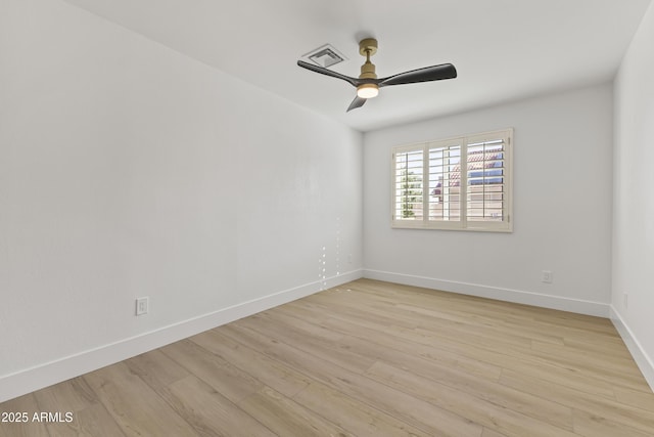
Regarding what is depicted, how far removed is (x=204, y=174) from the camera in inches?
105

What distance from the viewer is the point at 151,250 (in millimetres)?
2314

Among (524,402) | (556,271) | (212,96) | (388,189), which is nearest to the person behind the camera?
(524,402)

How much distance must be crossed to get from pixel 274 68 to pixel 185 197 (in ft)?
4.68

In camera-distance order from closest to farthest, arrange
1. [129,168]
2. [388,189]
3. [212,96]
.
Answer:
1. [129,168]
2. [212,96]
3. [388,189]

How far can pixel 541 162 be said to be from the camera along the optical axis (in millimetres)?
3320

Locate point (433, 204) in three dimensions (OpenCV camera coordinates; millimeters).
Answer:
(1498, -201, 4102)

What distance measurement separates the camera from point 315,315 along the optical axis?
3.07 metres

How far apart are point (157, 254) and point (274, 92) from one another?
81.3 inches

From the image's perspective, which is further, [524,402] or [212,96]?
[212,96]

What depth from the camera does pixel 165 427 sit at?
147 centimetres

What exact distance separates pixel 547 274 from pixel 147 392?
391 cm

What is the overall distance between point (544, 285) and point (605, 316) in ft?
1.85

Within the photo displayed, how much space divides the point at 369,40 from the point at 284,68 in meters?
0.87

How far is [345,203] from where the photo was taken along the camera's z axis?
177 inches

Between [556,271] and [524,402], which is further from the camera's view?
[556,271]

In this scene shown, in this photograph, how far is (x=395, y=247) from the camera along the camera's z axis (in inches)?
176

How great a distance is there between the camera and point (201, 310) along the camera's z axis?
2.66 meters

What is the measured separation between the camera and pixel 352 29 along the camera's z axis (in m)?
2.13

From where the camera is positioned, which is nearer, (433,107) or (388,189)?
(433,107)

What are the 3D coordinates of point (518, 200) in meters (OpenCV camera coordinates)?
(2.27, -0.22, 3.46)

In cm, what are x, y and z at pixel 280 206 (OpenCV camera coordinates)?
(-54, -14, 340)

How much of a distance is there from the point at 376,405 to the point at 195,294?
1789mm
